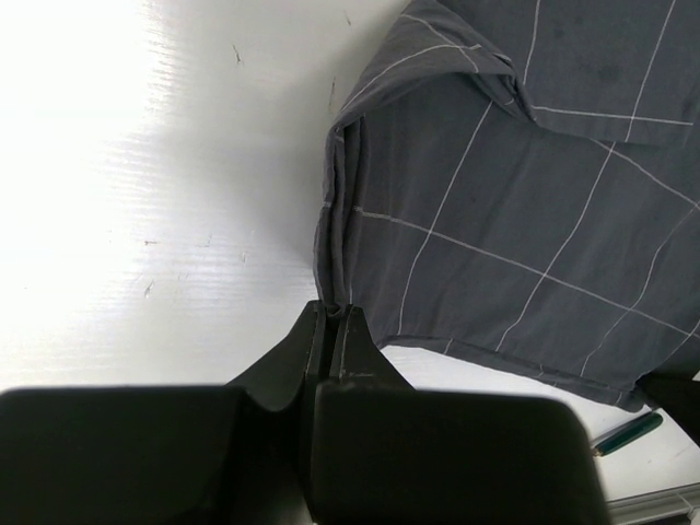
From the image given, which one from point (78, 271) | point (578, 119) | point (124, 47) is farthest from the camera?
point (578, 119)

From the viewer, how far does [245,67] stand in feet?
0.61

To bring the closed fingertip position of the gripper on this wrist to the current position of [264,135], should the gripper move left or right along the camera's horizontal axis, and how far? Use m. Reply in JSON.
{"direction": "left", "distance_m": 0.034}

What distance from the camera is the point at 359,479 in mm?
30

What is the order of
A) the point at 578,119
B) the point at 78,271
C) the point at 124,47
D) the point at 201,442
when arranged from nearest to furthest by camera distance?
the point at 201,442 < the point at 124,47 < the point at 78,271 < the point at 578,119

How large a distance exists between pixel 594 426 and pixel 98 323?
437 mm

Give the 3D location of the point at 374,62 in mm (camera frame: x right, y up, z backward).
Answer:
(10, 87, -182)

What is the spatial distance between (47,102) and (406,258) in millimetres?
185

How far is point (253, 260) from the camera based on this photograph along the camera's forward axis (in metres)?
0.23

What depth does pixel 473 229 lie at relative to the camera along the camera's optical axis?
25.9 centimetres

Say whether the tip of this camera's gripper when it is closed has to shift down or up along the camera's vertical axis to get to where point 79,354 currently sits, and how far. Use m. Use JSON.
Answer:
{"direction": "down", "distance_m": 0.030}

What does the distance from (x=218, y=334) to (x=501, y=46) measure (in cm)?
21.3

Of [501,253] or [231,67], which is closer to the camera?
[231,67]

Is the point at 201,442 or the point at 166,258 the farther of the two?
the point at 166,258

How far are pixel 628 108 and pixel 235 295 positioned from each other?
256 millimetres

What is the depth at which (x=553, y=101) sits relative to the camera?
0.24m

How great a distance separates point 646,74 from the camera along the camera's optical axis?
250 millimetres

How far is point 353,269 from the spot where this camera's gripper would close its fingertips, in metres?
0.09

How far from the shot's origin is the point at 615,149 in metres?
0.27

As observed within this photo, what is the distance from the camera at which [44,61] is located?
165 mm

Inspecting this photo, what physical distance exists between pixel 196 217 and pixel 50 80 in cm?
7.8

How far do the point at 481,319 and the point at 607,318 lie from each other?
0.402ft

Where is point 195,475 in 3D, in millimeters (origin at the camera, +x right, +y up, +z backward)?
(-13, -17, -35)

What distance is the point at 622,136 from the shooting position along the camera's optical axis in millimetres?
264

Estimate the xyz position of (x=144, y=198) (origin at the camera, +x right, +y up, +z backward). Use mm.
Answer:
(-95, 32, -198)

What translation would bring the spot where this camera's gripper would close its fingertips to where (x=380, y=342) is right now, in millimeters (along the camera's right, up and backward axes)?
(25, -31, -121)

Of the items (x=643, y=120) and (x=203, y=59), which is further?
(x=643, y=120)
